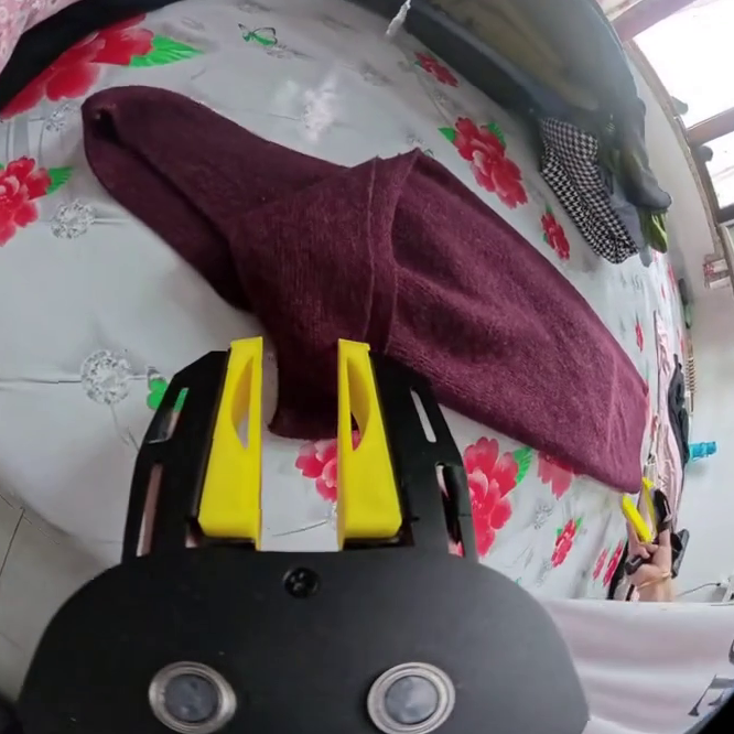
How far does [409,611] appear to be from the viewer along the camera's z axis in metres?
0.047

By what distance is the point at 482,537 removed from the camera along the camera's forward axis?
0.298 m

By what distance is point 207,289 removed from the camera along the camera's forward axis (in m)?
0.180

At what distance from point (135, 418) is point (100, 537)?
89 mm

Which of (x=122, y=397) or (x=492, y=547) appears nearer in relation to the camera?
(x=122, y=397)

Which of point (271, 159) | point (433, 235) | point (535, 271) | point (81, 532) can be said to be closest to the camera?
point (81, 532)

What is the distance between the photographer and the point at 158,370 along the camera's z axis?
6.37 inches

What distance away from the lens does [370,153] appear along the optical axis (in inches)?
10.03

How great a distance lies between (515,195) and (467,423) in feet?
1.043

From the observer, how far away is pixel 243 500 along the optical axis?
65 millimetres

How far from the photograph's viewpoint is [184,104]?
0.509ft

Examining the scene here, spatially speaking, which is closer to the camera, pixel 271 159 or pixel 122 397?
pixel 122 397

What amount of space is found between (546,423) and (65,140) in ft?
1.763

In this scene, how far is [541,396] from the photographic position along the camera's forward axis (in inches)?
12.78

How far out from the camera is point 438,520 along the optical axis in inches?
2.73

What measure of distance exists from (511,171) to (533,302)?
0.697 feet

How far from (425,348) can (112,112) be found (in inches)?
11.80

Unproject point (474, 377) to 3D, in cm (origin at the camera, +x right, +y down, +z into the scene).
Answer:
(9.6, 1.0, 27.1)

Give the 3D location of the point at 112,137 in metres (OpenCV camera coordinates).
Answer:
(-0.181, -0.171, 0.135)

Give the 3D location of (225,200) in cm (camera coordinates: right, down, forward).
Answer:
(-9.6, -11.8, 18.2)

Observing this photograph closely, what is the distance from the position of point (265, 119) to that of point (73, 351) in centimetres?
24.0

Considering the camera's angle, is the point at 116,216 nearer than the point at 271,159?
Yes

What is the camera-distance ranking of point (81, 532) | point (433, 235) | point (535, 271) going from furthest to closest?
point (535, 271), point (433, 235), point (81, 532)
